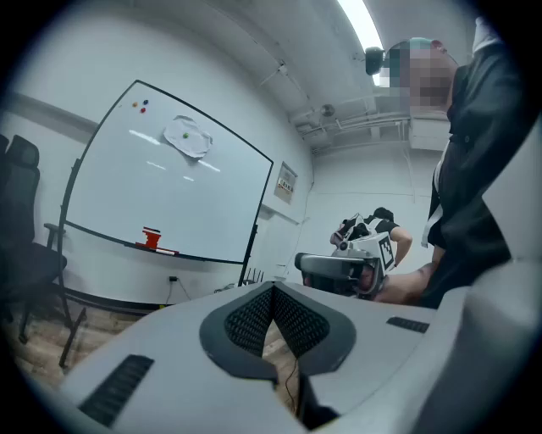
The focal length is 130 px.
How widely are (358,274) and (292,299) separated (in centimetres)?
14.6

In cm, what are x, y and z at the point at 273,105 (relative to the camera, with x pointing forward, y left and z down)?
(167.3, -2.2, -180.7)

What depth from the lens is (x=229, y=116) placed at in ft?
4.033

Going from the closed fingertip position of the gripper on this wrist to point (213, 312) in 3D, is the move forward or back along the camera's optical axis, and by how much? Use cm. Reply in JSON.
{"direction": "back", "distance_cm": 5.0}

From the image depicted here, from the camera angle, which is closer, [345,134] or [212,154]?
[212,154]

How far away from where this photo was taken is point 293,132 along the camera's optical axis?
2082 millimetres

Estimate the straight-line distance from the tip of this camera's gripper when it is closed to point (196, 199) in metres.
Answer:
0.788

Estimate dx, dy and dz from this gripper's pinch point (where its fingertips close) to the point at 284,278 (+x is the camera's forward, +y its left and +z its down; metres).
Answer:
(2.074, -0.231, 1.049)

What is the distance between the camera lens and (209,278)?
135.3 centimetres

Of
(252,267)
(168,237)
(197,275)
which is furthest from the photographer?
(252,267)

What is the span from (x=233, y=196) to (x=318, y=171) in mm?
2261

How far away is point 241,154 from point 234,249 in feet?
2.372

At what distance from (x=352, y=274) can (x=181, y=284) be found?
62.35 inches

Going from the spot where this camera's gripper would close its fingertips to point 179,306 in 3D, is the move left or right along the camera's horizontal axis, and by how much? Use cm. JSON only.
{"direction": "left", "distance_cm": 6.4}

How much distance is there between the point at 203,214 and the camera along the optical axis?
758 mm

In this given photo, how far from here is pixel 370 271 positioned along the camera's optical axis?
0.162 meters

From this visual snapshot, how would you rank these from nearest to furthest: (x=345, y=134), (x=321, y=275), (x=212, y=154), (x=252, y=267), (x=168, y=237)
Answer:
(x=321, y=275)
(x=168, y=237)
(x=212, y=154)
(x=252, y=267)
(x=345, y=134)

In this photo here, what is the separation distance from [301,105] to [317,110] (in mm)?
270

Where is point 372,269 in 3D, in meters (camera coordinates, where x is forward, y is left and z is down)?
(0.163, -0.158, 0.082)

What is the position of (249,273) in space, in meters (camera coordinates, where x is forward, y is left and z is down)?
(1.728, 0.319, 0.796)

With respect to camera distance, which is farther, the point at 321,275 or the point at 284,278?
the point at 284,278

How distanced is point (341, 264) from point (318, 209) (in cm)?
235.5

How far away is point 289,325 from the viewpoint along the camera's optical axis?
77 mm

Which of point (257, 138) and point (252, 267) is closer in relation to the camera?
point (257, 138)

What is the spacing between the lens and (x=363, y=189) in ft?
6.353

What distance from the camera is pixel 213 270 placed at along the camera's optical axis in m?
1.392

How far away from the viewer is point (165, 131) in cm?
53.1
